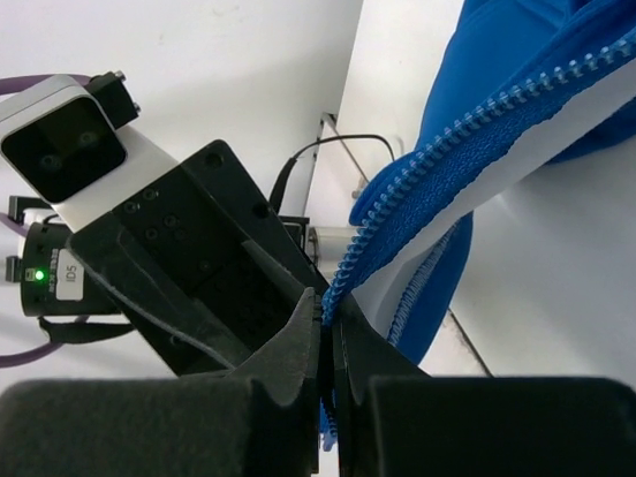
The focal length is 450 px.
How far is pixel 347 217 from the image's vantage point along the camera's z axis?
24.37 inches

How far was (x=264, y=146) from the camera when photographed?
0.78m

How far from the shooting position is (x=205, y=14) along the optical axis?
657 millimetres

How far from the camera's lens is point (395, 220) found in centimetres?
12.6

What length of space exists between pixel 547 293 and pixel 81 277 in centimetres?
27.4

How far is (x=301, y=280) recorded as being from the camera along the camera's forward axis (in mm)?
182

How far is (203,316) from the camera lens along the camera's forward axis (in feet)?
0.58

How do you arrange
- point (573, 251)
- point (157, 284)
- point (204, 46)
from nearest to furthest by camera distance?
point (157, 284)
point (573, 251)
point (204, 46)

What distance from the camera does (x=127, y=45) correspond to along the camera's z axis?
2.165 ft

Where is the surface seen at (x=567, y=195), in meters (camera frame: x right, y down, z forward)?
(0.144, -0.025, 0.255)

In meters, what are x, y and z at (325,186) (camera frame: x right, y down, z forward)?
(0.012, -0.084, 0.725)

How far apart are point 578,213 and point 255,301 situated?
18.5 cm

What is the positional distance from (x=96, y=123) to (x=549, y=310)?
10.24 inches

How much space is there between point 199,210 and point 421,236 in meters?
0.10

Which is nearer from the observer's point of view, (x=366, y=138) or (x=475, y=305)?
(x=475, y=305)

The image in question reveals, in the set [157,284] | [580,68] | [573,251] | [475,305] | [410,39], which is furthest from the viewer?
[410,39]

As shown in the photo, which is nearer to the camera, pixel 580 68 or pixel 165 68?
pixel 580 68

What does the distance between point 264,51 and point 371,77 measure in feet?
0.73

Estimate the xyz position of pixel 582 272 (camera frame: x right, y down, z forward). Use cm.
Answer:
(14.5, 1.9, 24.2)

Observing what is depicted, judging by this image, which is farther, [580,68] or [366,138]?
[366,138]

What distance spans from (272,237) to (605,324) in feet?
0.58

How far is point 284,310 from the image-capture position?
0.19 meters

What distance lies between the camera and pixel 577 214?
247 millimetres
